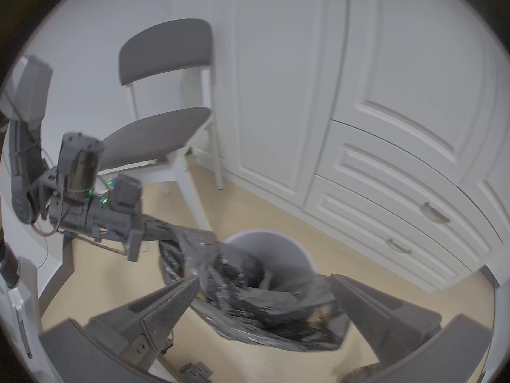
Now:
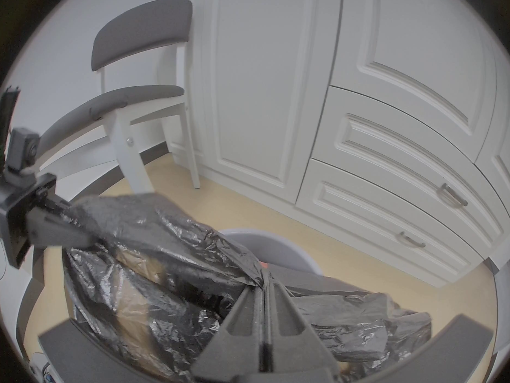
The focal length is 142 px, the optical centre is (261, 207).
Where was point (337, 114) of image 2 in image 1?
[337, 143]
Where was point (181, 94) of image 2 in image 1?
[209, 114]
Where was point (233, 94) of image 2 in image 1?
[253, 117]
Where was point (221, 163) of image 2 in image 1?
[243, 170]
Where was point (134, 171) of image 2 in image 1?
[188, 189]
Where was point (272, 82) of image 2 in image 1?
[286, 112]
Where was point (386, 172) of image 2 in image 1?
[375, 189]
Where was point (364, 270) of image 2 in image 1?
[358, 267]
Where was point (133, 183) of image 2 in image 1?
[185, 196]
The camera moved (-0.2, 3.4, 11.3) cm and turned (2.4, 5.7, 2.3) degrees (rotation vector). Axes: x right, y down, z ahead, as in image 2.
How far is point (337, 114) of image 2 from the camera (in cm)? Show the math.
In image 1: (337, 143)
Lens distortion: too large to triangulate
Depth by eye ~ 25.8 cm
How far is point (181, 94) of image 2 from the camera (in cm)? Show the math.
In image 1: (209, 114)
Lens distortion: too large to triangulate
Depth by eye ~ 32.0 cm
